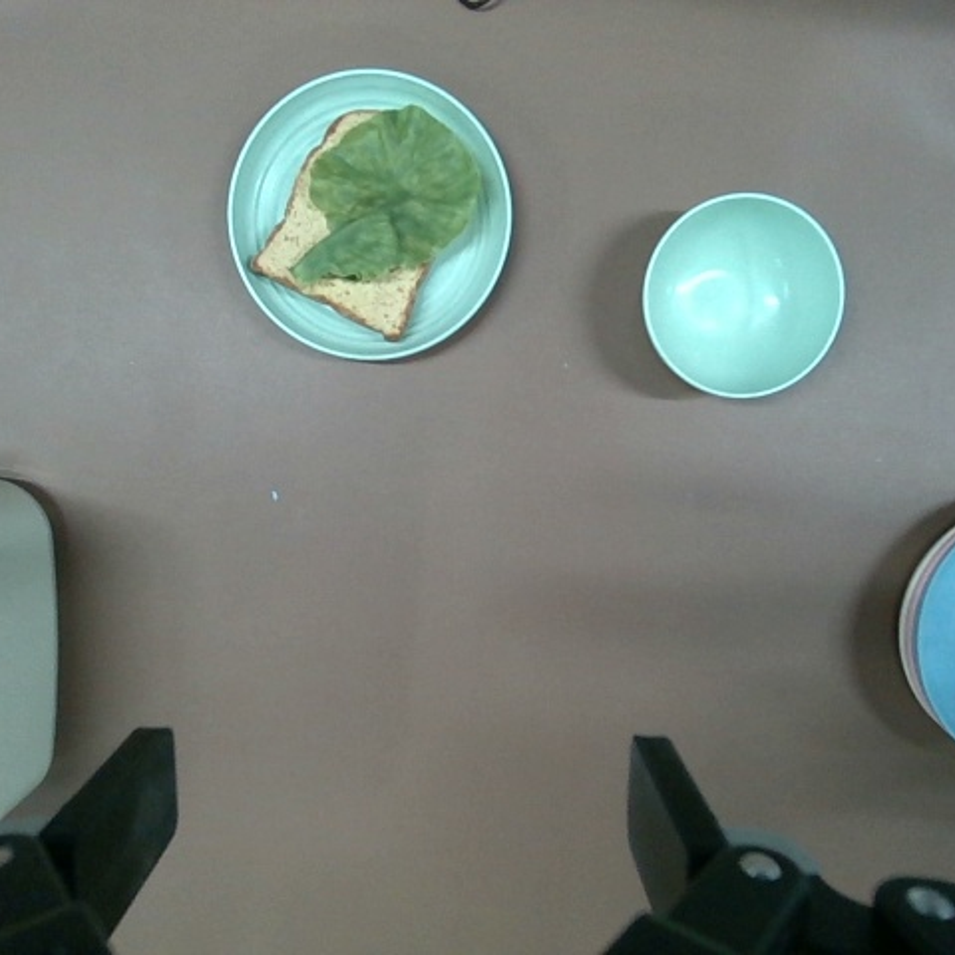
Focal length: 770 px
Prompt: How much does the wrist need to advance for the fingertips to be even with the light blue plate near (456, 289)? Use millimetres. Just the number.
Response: 411

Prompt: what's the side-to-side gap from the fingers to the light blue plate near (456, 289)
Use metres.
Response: right by 0.013

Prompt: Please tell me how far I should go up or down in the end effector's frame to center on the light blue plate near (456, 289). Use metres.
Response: up by 0.169

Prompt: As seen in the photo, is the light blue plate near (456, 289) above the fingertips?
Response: yes

